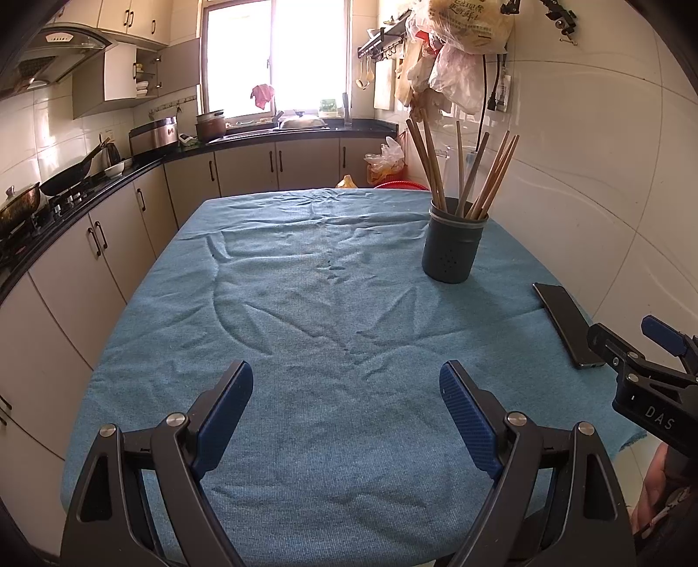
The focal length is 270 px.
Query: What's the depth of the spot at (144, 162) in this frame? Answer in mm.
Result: 1164 mm
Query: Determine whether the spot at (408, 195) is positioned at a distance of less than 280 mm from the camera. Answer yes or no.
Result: No
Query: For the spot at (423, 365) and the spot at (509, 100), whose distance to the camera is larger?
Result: The spot at (509, 100)
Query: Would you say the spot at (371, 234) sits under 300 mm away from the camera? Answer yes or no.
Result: No
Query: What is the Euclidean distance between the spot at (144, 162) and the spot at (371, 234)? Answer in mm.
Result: 1634 mm
